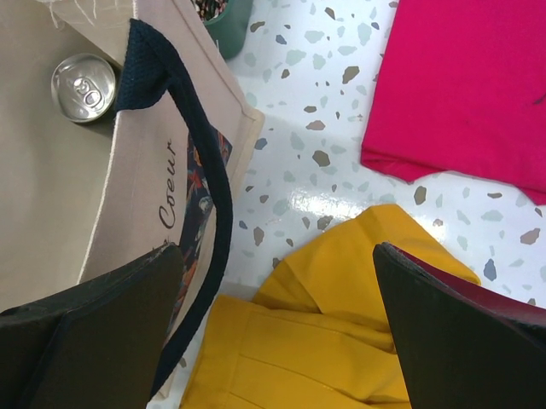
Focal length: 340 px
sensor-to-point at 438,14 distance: 35.8 centimeters
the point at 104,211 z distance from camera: 13.1 centimeters
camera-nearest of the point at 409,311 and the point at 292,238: the point at 409,311
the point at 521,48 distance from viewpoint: 34.2 centimeters
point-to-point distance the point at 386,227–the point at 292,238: 10.1 centimeters
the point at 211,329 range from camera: 32.5 centimeters
